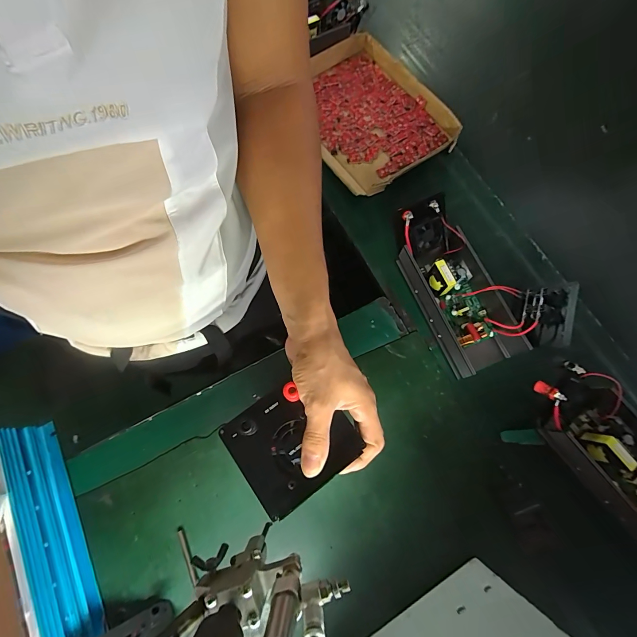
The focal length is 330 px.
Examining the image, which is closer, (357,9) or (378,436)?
(378,436)

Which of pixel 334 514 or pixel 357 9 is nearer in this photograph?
pixel 334 514

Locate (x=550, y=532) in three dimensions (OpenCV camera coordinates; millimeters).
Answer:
(315, 290, 453)

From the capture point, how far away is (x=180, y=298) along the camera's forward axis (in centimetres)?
32.0

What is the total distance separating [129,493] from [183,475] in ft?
0.261

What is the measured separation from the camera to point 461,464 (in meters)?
0.491

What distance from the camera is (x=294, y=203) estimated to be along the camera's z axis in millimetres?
305

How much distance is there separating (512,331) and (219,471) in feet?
1.588

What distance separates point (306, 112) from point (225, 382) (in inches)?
15.38

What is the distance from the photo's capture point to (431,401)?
510 millimetres

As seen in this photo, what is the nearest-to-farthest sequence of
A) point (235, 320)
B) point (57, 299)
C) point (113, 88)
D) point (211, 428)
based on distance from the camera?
point (113, 88), point (57, 299), point (235, 320), point (211, 428)

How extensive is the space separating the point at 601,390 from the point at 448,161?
0.476 meters

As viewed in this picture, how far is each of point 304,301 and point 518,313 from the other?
1.242 ft

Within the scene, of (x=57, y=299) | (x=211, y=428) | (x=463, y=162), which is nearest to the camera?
(x=57, y=299)

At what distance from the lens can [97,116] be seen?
179mm

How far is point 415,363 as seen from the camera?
0.528 meters

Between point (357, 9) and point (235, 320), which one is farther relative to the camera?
point (357, 9)

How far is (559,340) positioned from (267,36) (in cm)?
51.2

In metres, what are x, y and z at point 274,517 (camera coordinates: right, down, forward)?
(-0.035, 0.161, 0.270)

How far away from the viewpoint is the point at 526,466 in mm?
488

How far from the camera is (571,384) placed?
0.461 meters

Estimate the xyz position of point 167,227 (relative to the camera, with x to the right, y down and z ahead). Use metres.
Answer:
(-0.122, -0.073, 0.268)

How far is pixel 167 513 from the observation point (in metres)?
0.469
